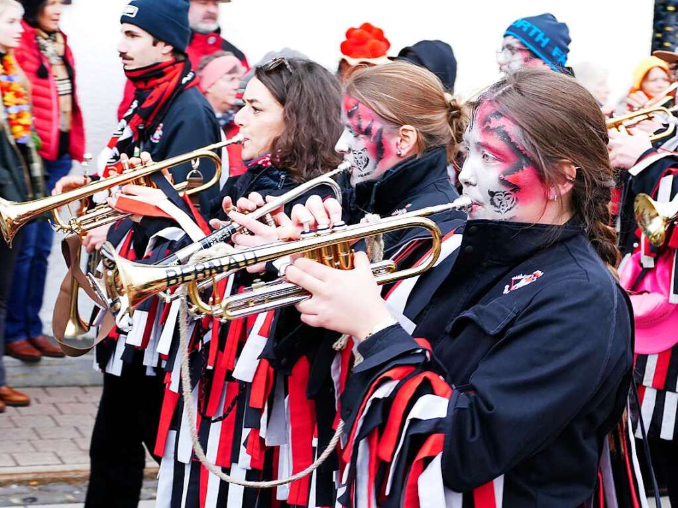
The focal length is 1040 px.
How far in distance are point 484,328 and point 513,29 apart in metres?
3.08

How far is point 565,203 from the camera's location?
215cm

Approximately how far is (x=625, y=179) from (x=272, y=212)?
6.41 ft

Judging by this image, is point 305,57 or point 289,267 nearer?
point 289,267

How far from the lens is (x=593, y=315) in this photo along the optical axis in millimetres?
1948

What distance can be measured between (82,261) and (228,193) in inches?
107

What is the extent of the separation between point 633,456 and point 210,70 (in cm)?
397

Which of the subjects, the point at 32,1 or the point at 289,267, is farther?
the point at 32,1

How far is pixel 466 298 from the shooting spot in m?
2.20

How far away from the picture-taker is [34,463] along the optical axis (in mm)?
4594

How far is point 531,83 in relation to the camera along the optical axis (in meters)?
2.18

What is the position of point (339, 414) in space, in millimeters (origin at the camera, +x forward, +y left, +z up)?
(2361, 0, -365)

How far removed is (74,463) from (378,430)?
2935 millimetres

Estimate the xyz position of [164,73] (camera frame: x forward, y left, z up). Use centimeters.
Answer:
(440, 74, 76)

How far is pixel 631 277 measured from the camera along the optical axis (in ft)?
13.1

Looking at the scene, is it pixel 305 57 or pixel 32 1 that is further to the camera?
pixel 32 1

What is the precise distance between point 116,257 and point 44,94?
342 cm

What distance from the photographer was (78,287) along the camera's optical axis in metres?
3.32

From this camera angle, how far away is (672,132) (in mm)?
4723

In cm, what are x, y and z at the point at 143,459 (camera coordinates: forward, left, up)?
(383, 72, -76)

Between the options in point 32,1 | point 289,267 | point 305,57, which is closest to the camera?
point 289,267

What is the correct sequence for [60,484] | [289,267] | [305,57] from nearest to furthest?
1. [289,267]
2. [305,57]
3. [60,484]

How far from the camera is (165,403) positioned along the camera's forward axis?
347 cm
